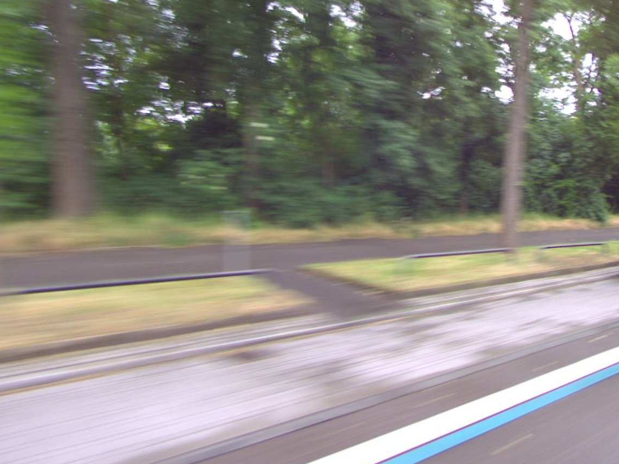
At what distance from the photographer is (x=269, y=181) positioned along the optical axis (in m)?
13.7

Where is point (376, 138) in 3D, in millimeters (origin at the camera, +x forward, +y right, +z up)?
(16132, 2046, 2738)

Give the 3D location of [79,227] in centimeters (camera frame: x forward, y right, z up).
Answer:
(1138, -460, 11)

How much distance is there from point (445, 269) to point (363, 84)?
241 inches

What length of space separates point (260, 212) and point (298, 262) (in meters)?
4.33

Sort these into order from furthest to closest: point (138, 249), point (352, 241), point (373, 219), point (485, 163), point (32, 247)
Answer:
1. point (485, 163)
2. point (373, 219)
3. point (352, 241)
4. point (138, 249)
5. point (32, 247)

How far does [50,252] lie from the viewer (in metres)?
10.3

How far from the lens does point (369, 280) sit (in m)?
8.39

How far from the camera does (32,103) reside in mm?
16535

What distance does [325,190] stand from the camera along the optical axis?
14.5 m

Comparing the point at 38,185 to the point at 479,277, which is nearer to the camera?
the point at 479,277

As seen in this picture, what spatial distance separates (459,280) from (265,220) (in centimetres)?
659

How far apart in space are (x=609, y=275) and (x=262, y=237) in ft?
24.9

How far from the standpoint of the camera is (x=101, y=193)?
13.8 meters

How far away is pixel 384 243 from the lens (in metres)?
13.7

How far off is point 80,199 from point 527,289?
9.14m

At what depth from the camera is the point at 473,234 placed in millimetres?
16564

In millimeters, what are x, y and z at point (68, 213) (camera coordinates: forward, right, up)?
(11770, -4991, 404)

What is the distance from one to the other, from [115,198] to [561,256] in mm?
11150

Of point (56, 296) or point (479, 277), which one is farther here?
point (479, 277)

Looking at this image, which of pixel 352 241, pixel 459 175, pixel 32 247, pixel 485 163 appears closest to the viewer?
pixel 32 247

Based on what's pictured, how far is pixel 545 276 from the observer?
31.8ft
